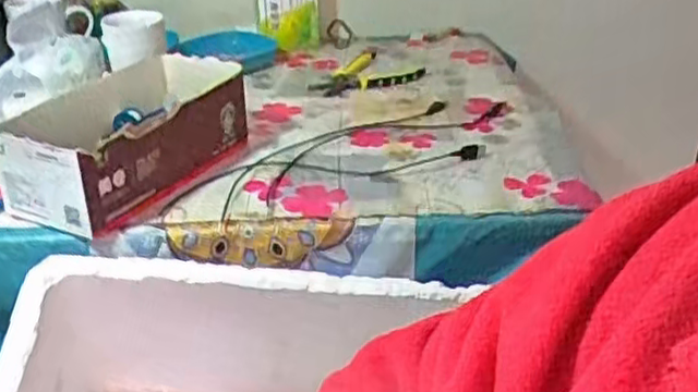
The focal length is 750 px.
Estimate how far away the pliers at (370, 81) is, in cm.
108.2
